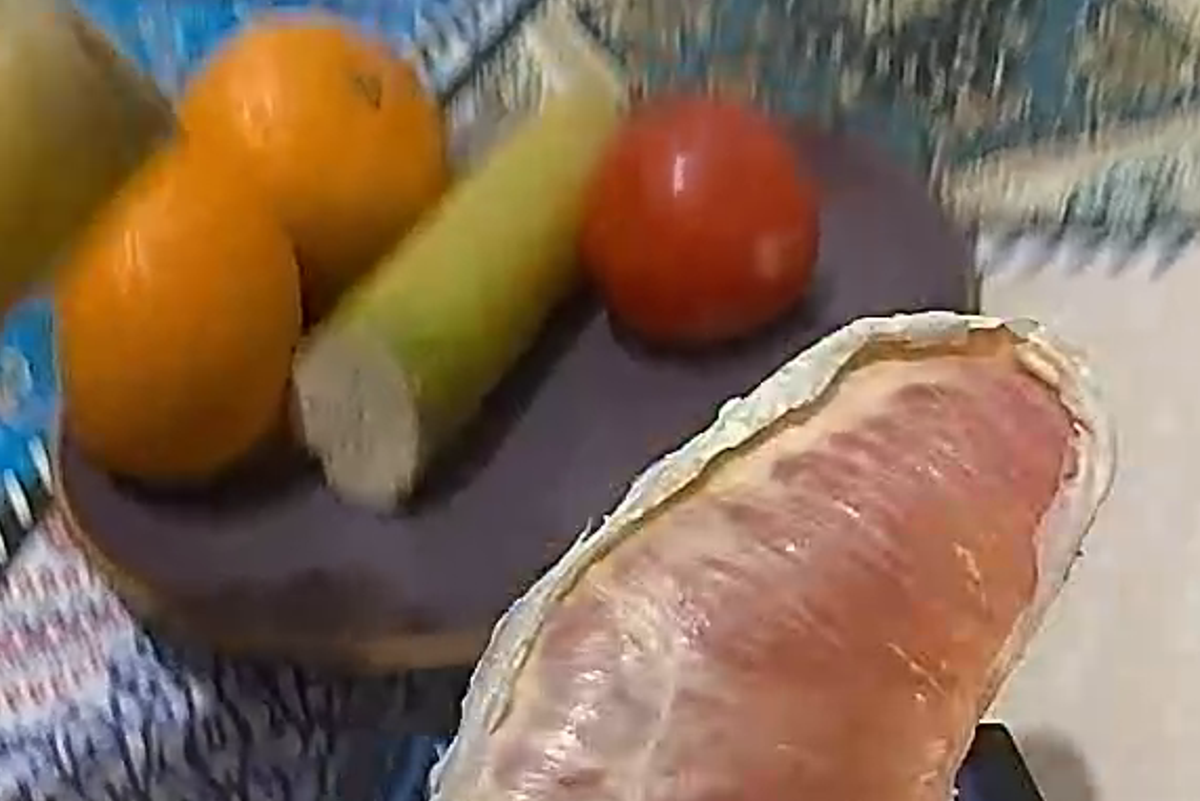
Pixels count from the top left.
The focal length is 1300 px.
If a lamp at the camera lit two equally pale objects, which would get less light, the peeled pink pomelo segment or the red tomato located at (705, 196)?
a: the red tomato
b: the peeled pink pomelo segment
a
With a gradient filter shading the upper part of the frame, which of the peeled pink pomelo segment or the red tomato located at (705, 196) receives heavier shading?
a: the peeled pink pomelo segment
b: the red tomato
b
